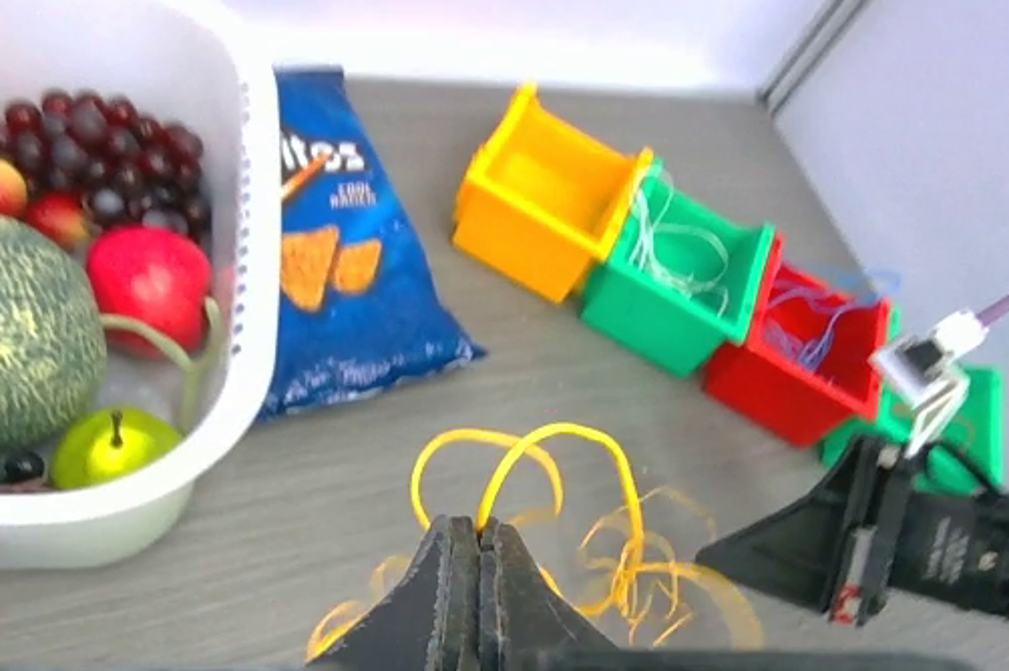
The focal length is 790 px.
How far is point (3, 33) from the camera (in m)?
0.46
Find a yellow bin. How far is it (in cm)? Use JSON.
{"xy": [529, 179], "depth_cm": 70.3}
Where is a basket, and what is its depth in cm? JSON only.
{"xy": [668, 326], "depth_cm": 61.4}
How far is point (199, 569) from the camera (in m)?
0.46
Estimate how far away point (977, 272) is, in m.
0.77
